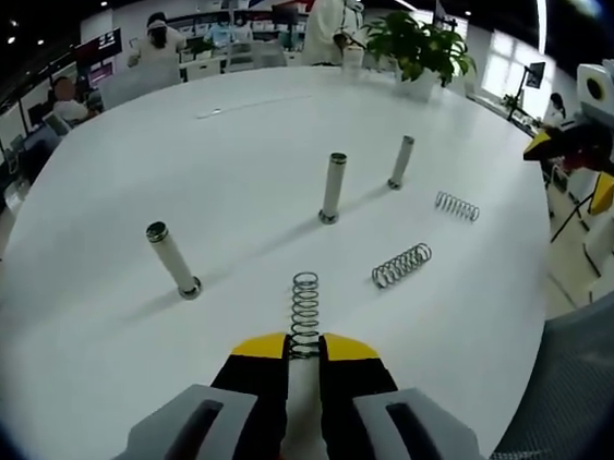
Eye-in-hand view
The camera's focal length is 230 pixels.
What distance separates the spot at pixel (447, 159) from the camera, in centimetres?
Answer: 30.7cm.
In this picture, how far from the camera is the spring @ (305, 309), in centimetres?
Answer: 13.6cm from the camera.
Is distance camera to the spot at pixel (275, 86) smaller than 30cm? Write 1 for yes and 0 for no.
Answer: 0
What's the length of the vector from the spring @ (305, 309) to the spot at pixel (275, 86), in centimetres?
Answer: Just about 63.0cm.
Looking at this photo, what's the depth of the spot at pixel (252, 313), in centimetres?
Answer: Approximately 13.2cm.
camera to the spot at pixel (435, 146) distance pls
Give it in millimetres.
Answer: Maybe 338mm.
